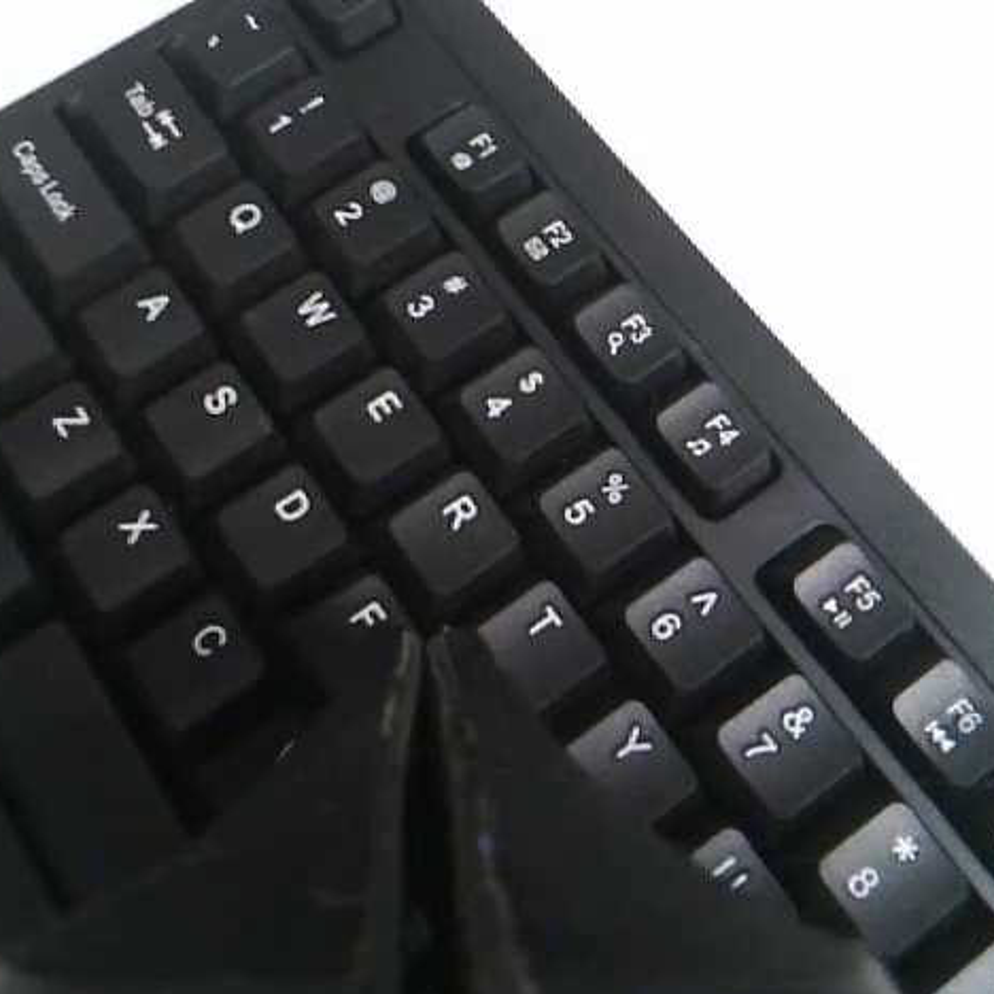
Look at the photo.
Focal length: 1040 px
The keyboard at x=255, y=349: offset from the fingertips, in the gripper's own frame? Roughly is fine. The gripper should go 2 cm left, 4 cm up and 5 cm forward.
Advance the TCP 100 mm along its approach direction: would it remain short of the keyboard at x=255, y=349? no
